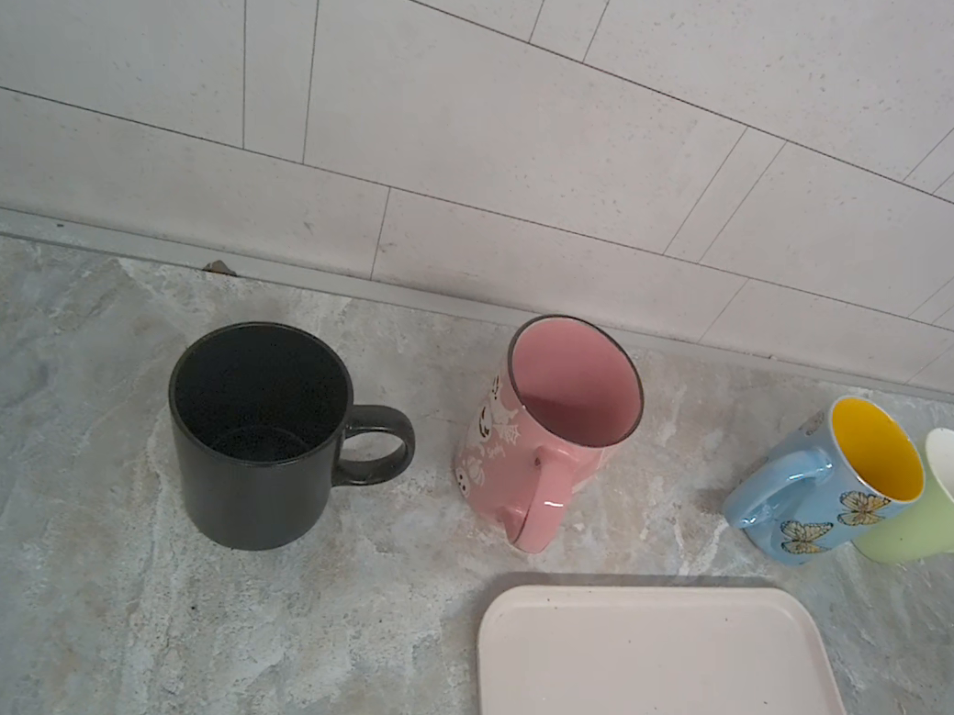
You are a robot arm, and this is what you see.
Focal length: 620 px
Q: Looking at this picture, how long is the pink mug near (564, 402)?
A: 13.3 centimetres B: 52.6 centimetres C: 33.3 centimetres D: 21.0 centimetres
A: A
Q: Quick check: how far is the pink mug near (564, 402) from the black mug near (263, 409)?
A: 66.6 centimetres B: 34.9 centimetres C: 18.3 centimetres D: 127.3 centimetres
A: C
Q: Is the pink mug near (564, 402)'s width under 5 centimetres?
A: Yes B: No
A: B
